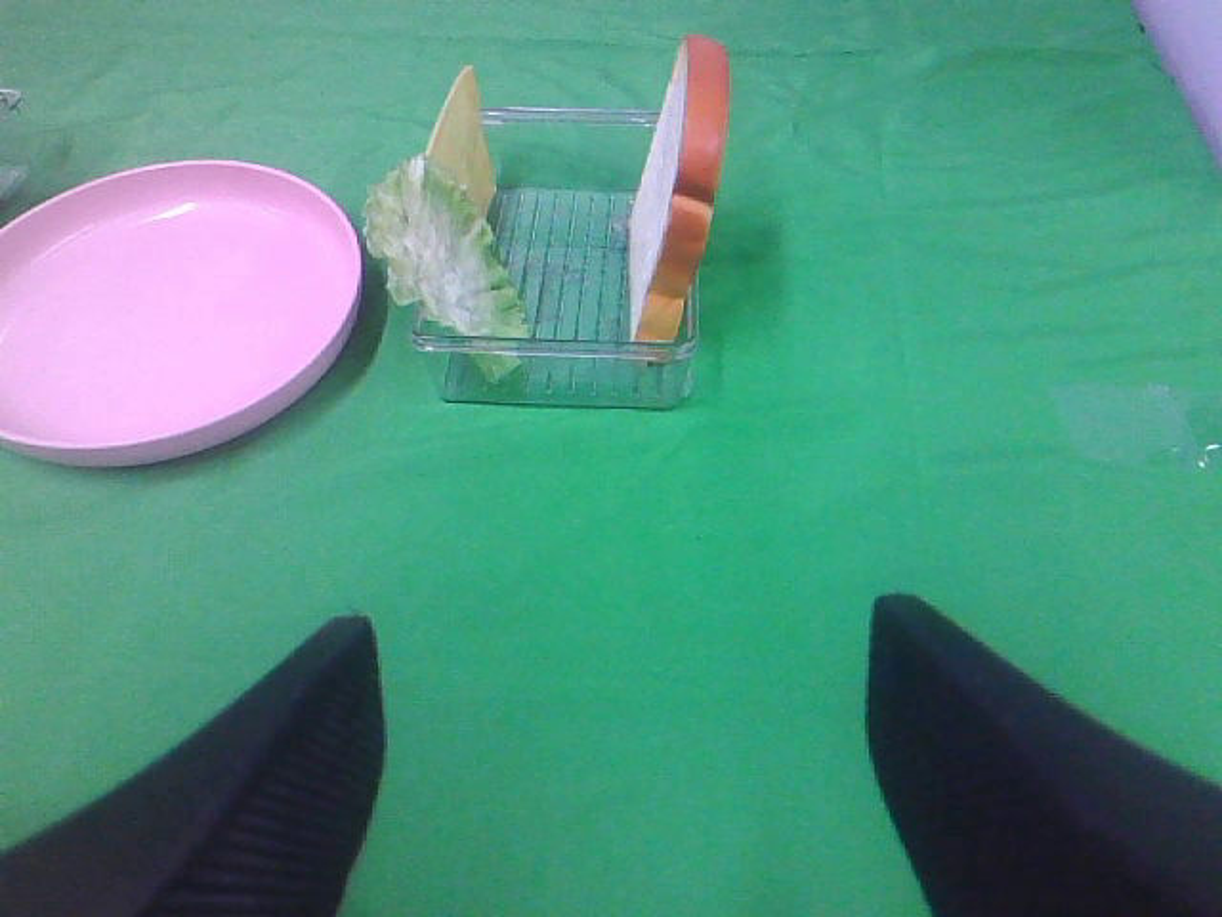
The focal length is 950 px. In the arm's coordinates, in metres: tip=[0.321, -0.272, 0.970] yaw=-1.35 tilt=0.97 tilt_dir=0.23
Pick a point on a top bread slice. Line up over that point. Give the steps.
Top bread slice: at (673, 209)
Going straight down, the gripper lands: below the image
Offset right in the image ≈ 0.032 m
Offset up in the image ≈ 0.269 m
Image right, in the arm's axes = (cos(yaw), sin(yaw)) = (cos(-1.35), sin(-1.35)) = (0.219, -0.976)
Image up, in the arm's axes = (-sin(yaw), cos(yaw)) = (0.976, 0.219)
Move = offset right * image right + offset up * image up = 0.032 * (0.219, -0.976) + 0.269 * (0.976, 0.219) = (0.270, 0.028) m
Goal = tip + move = (0.321, -0.272) + (0.270, 0.028) = (0.591, -0.244) m
Length of the move = sqrt(0.270^2 + 0.028^2) = 0.271 m
Lined up before the move (within 0.02 m)? 0.271 >= 0.02, so no
